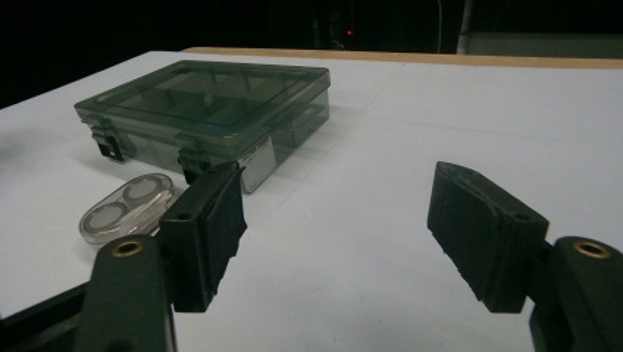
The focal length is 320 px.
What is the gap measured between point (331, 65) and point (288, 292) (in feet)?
1.121

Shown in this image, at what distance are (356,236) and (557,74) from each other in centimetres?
29.5

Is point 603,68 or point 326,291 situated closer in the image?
point 326,291

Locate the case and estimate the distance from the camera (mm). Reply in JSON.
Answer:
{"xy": [128, 206], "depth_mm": 206}

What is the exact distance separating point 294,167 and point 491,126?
0.538 ft

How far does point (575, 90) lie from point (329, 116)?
0.741ft

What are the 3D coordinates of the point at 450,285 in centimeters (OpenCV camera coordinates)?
(6.7, 5.3, 15.3)

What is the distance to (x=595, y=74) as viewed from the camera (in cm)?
31.0

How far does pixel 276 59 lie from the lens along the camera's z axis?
0.483 meters

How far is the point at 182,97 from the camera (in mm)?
300

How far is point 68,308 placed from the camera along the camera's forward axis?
0.201ft

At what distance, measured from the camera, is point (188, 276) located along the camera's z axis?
7.1 centimetres

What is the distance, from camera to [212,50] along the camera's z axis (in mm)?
600

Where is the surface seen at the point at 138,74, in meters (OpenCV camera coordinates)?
(-0.279, -0.165, 0.515)

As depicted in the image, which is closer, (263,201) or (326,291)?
(326,291)

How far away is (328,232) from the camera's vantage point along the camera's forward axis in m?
0.190

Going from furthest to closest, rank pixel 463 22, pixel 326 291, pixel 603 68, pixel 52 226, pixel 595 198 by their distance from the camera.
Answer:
pixel 463 22
pixel 603 68
pixel 52 226
pixel 595 198
pixel 326 291

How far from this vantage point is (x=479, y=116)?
27.4cm

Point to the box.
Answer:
(206,110)
